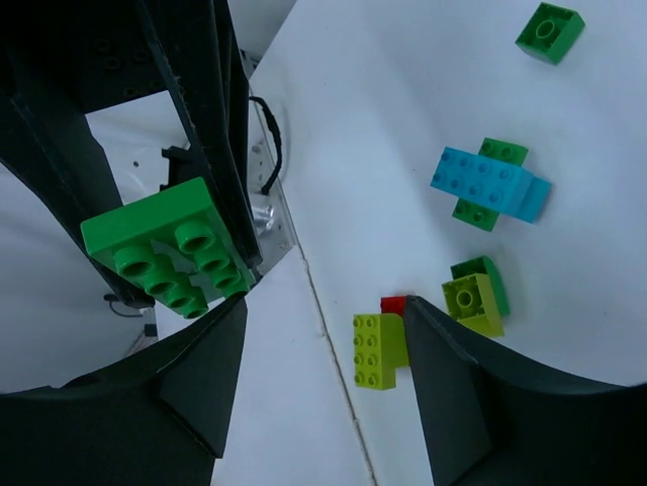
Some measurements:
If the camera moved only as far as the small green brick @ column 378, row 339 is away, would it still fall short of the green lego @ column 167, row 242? no
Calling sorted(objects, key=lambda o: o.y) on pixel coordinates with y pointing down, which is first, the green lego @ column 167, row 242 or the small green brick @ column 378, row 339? the green lego
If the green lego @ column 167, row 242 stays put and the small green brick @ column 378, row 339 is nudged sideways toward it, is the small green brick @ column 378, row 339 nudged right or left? left
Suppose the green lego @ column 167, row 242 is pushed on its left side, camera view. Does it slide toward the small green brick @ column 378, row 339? yes
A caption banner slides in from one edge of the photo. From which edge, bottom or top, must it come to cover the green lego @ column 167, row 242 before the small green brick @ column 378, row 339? top
